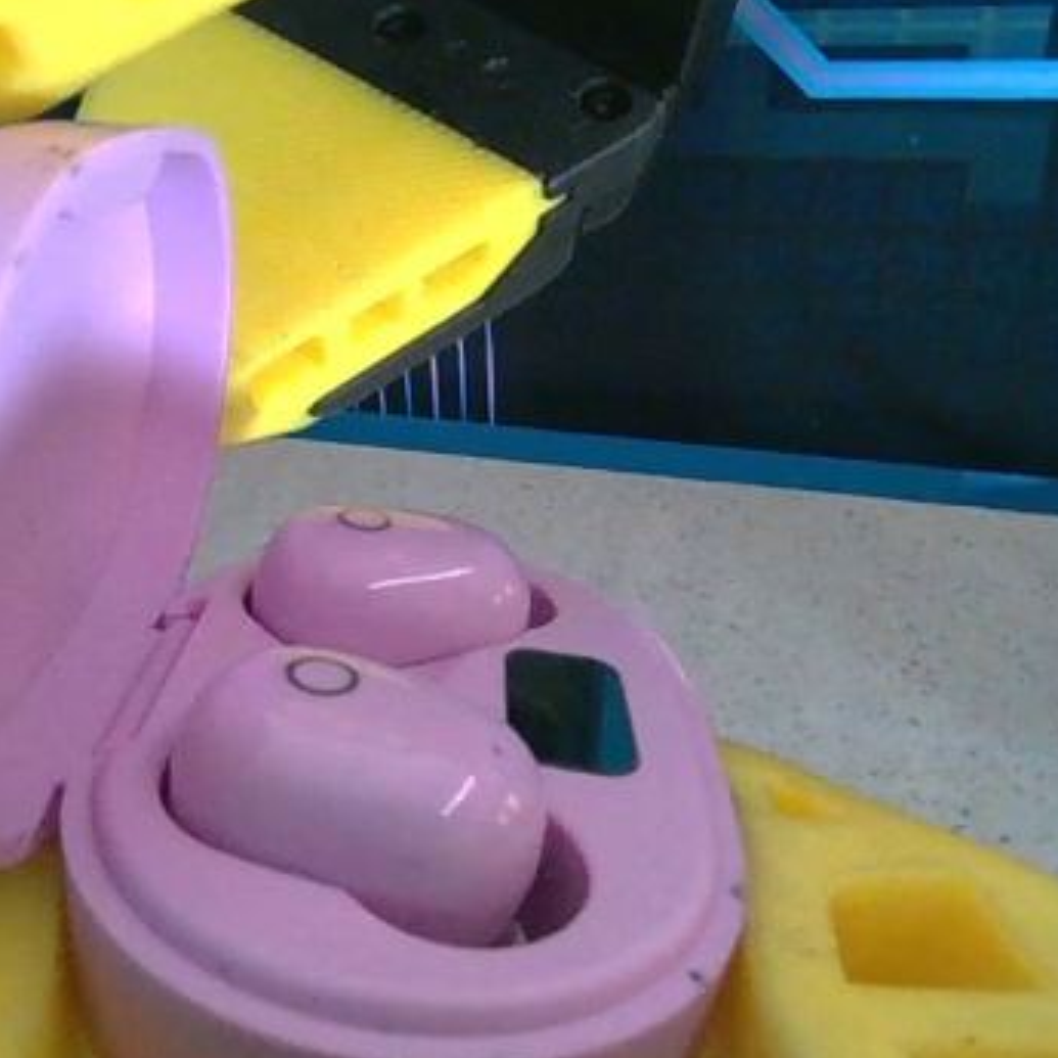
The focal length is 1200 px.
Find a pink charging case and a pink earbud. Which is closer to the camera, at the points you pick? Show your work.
Pink charging case: pixel (50, 335), depth ≈ 7.8 cm
Pink earbud: pixel (329, 768), depth ≈ 5.7 cm
Compare the depths: 5.7 < 7.8
Closer: pink earbud
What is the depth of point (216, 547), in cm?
63.5
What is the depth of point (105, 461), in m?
0.09
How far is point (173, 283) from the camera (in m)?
0.09
